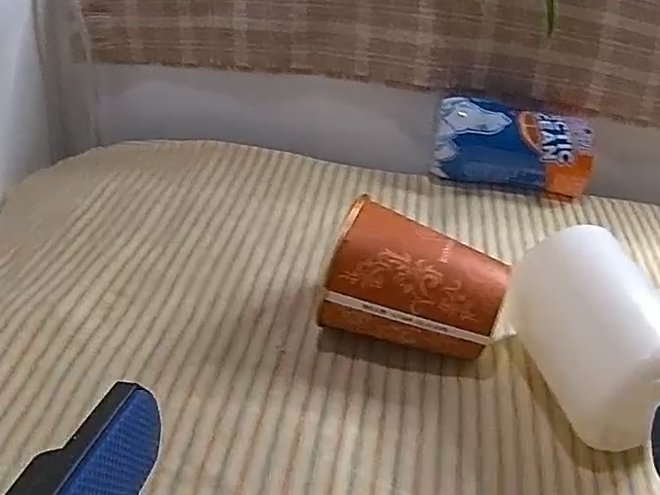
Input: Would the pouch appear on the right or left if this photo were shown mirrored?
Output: left
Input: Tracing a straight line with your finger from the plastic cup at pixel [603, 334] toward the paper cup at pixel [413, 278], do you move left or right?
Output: left
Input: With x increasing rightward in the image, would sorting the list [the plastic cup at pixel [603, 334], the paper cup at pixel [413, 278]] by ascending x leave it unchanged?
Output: no
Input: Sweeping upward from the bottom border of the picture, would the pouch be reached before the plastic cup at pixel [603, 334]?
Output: no
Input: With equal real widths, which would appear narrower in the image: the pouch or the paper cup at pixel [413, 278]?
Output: the pouch
